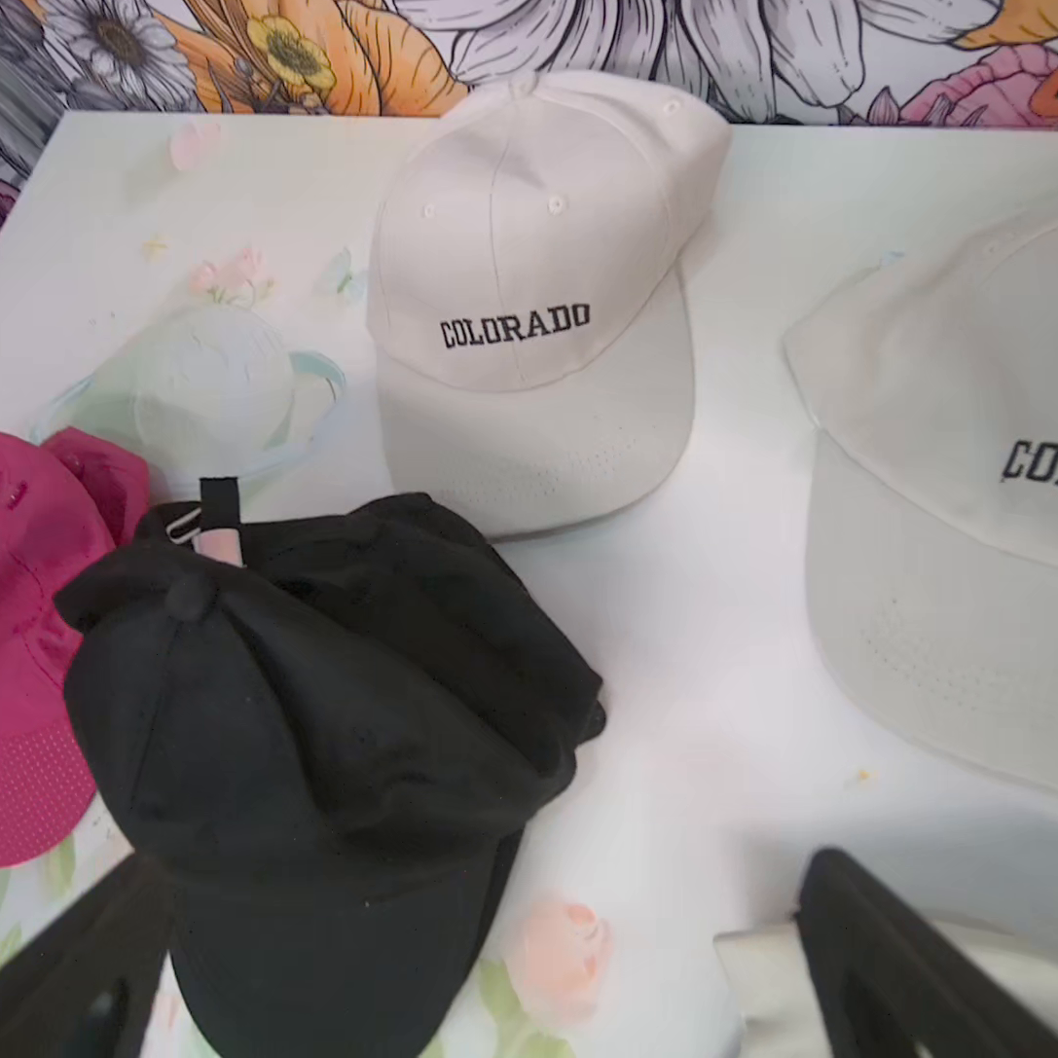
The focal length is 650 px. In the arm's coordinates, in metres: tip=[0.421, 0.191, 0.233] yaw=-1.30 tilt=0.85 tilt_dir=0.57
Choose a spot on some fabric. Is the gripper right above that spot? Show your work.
Fabric: pixel (542, 212)
Going straight down, the gripper lands at: (646, 789)
Gap right in the image ≈ -0.019 m
Gap up in the image ≈ 0.228 m
Image right, in the arm's axes = (cos(yaw), sin(yaw)) = (cos(-1.30), sin(-1.30)) = (0.267, -0.964)
Image up, in the arm's axes = (-sin(yaw), cos(yaw)) = (0.964, 0.267)
Move = gap right × image right + gap up × image up = -0.019 × (0.267, -0.964) + 0.228 × (0.964, 0.267) = (0.215, 0.079) m
Target = tip + move = (0.421, 0.191) + (0.215, 0.079) = (0.636, 0.270) m
Distance to move = √(0.215² + 0.079²) = 0.229 m
Lined up (within 0.02 m)? 0.229 ≥ 0.02, so no
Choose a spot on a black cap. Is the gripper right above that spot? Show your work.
Black cap: pixel (335, 707)
Going straight down, the gripper lands at: (646, 789)
Gap right in the image ≈ -0.081 m
Gap up in the image ≈ 0.027 m
Image right, in the arm's axes = (cos(yaw), sin(yaw)) = (cos(-1.30), sin(-1.30)) = (0.267, -0.964)
Image up, in the arm's axes = (-sin(yaw), cos(yaw)) = (0.964, 0.267)
Move = gap right × image right + gap up × image up = -0.081 × (0.267, -0.964) + 0.027 × (0.964, 0.267) = (0.004, 0.085) m
Target = tip + move = (0.421, 0.191) + (0.004, 0.085) = (0.425, 0.276) m
Distance to move = √(0.004² + 0.085²) = 0.085 m
Lined up (within 0.02 m)? 0.085 ≥ 0.02, so no
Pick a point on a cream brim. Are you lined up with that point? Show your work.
Cream brim: pixel (535, 459)
Going straight down, the gripper lands at: (646, 789)
Gap right in the image ≈ -0.046 m
Gap up in the image ≈ 0.153 m
Image right, in the arm's axes = (cos(yaw), sin(yaw)) = (cos(-1.30), sin(-1.30)) = (0.267, -0.964)
Image up, in the arm's axes = (-sin(yaw), cos(yaw)) = (0.964, 0.267)
Move = gap right × image right + gap up × image up = -0.046 × (0.267, -0.964) + 0.153 × (0.964, 0.267) = (0.135, 0.085) m
Target = tip + move = (0.421, 0.191) + (0.135, 0.085) = (0.556, 0.276) m
Distance to move = √(0.135² + 0.085²) = 0.160 m
Lined up (within 0.02 m)? 0.160 ≥ 0.02, so no
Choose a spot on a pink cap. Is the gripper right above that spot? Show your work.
Pink cap: pixel (29, 508)
Going straight down, the gripper lands at: (646, 789)
Gap right in the image ≈ -0.323 m
Gap up in the image ≈ 0.133 m
Image right, in the arm's axes = (cos(yaw), sin(yaw)) = (cos(-1.30), sin(-1.30)) = (0.267, -0.964)
Image up, in the arm's axes = (-sin(yaw), cos(yaw)) = (0.964, 0.267)
Move = gap right × image right + gap up × image up = -0.323 × (0.267, -0.964) + 0.133 × (0.964, 0.267) = (0.042, 0.347) m
Target = tip + move = (0.421, 0.191) + (0.042, 0.347) = (0.463, 0.538) m
Distance to move = √(0.042² + 0.347²) = 0.350 m
Lined up (within 0.02 m)? 0.350 ≥ 0.02, so no
